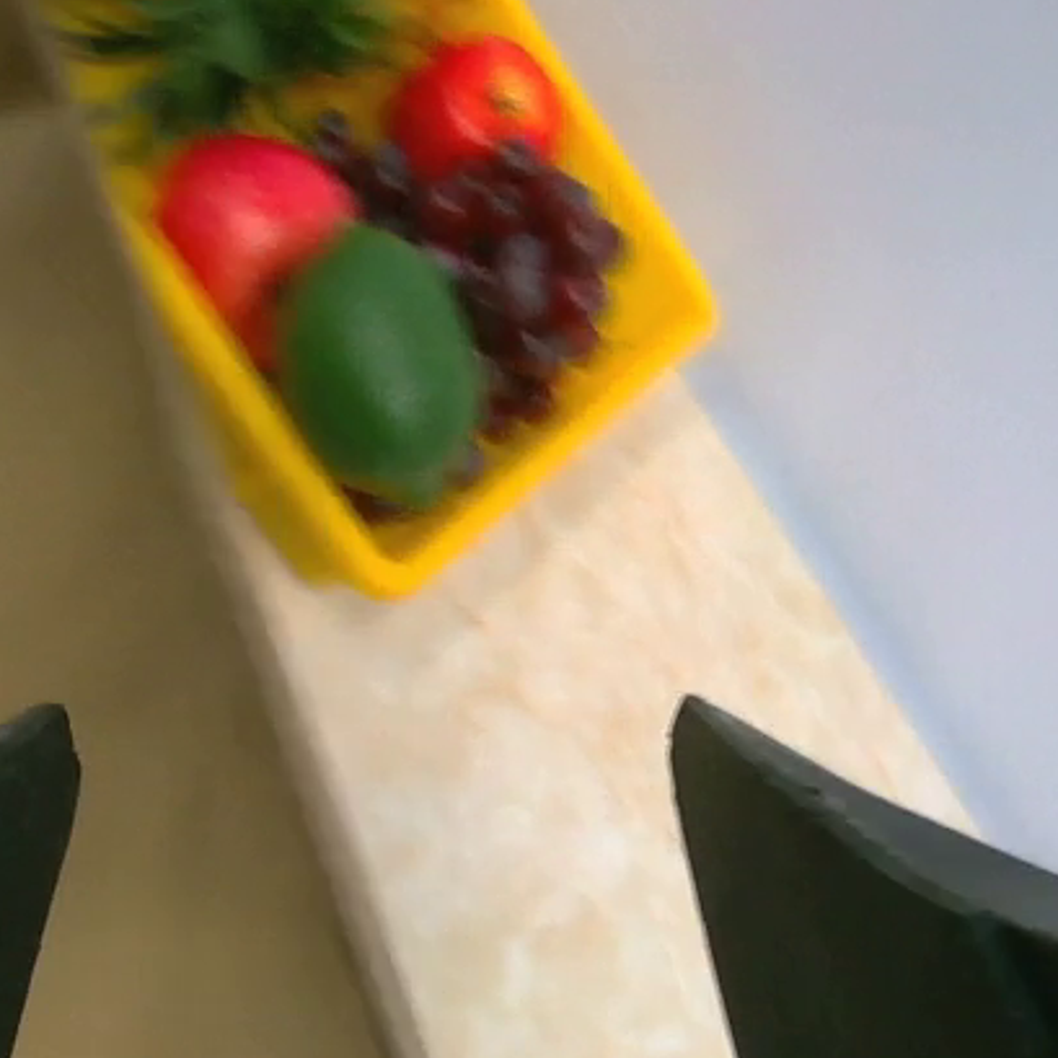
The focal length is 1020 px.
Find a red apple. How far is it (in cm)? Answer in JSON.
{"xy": [249, 205], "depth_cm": 33.1}
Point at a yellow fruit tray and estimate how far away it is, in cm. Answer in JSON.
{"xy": [663, 314], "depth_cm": 47.0}
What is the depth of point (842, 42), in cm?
41.7
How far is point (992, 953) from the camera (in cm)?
7.0
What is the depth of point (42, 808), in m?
0.13
